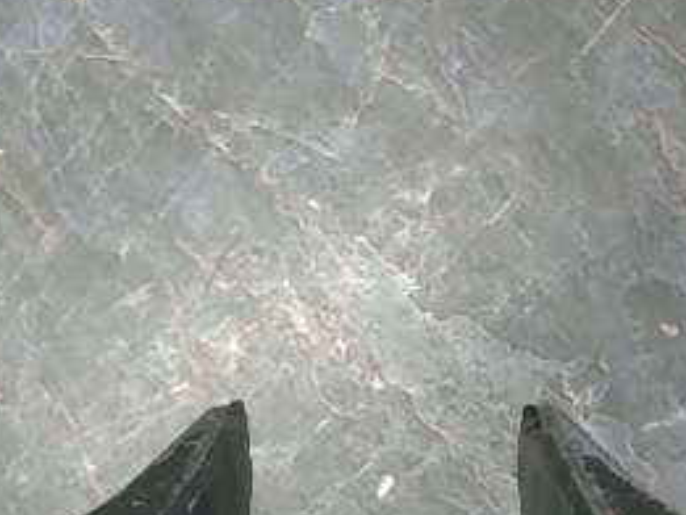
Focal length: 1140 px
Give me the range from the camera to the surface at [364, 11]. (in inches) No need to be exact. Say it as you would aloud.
Eleven inches.
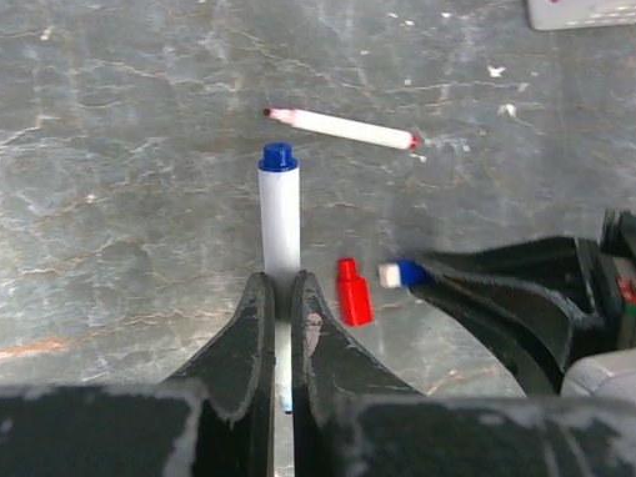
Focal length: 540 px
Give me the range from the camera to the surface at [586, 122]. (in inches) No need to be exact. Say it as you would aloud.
Fourteen inches.
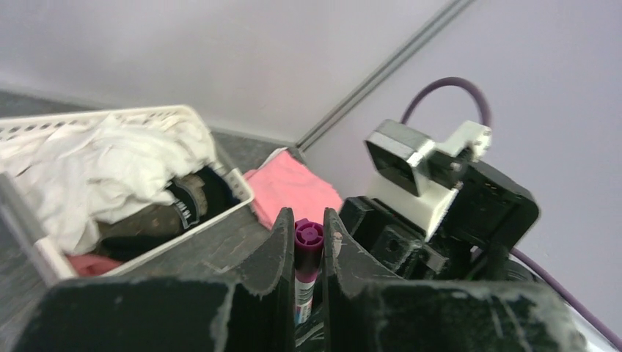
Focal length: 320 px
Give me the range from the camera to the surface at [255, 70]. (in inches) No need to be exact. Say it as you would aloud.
Twenty-five inches.
